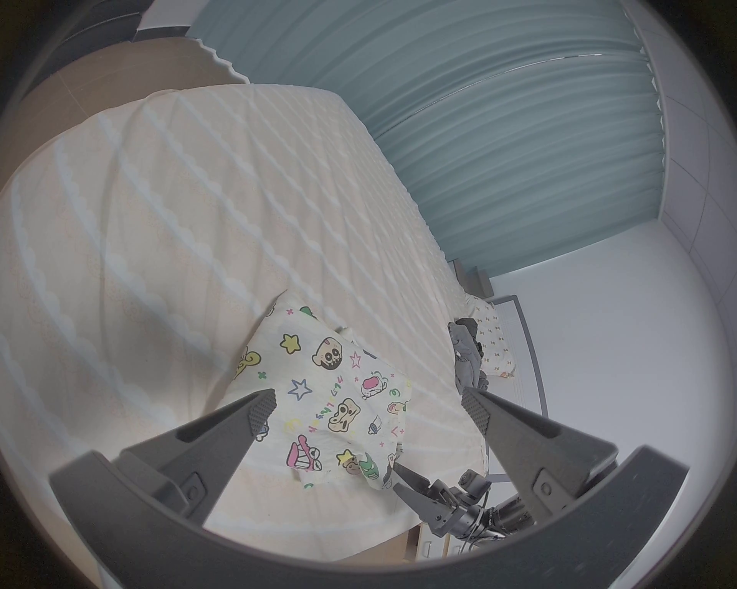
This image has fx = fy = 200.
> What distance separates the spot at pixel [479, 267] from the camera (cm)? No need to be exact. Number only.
188
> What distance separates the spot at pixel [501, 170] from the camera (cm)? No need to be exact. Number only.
109
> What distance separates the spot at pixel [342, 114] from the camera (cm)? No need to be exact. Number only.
68
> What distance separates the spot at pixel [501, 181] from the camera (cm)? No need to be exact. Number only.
115
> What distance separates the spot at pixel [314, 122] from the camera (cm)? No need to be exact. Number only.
46
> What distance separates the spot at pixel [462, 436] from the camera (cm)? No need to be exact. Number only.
70
